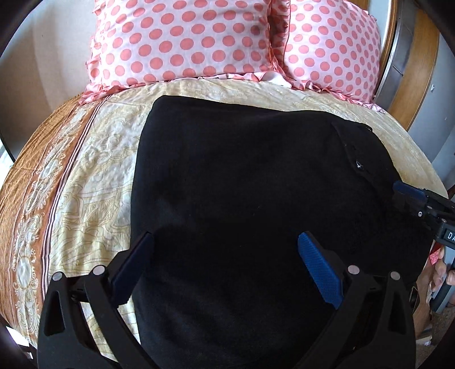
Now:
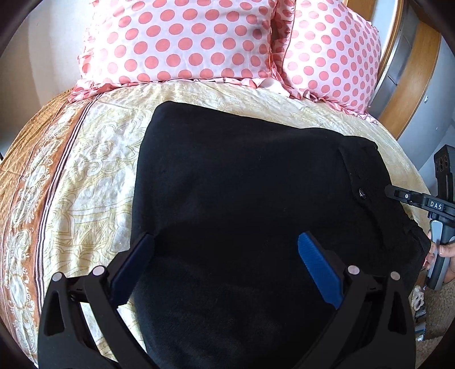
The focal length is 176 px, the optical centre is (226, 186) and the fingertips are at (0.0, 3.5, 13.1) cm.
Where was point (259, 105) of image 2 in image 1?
[260, 96]
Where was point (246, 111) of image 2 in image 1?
[247, 101]
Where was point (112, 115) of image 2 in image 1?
[121, 112]
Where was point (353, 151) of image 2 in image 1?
[349, 129]
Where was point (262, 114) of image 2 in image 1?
[263, 104]
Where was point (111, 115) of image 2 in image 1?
[120, 112]
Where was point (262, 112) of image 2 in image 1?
[264, 102]
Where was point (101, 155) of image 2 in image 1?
[110, 146]
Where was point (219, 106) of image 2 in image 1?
[222, 98]
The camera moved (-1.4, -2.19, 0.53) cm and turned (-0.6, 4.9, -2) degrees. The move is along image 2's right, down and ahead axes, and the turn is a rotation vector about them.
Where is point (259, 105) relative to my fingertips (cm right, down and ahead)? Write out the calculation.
In image 1: (260, 96)
Lens distortion: too large to triangulate
Estimated depth ≈ 28.2 cm
Right of the camera ≈ 5.7 cm
Down from the camera ≈ -14.2 cm
From the fingertips = (right, down, depth) - fingertips = (5.7, -14.2, 28.2) - (0.0, 3.5, 13.1) = (5.7, -17.7, 15.1) cm
If I closed now, would that point be between the fingertips? no
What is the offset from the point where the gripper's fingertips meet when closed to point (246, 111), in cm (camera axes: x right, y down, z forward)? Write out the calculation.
In image 1: (247, 101)
Lens distortion: too large to triangulate
Estimated depth ≈ 25.8 cm
Right of the camera ≈ 3.1 cm
Down from the camera ≈ -11.8 cm
From the fingertips = (right, down, depth) - fingertips = (3.1, -11.8, 25.8) - (0.0, 3.5, 13.1) = (3.1, -15.3, 12.7) cm
If I closed now, would that point be between the fingertips? no
